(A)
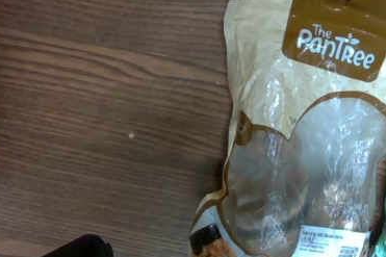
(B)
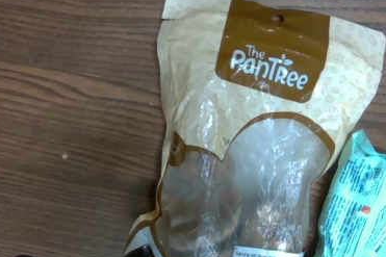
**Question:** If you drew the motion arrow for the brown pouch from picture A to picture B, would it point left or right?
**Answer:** left

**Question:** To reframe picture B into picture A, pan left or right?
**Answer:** left

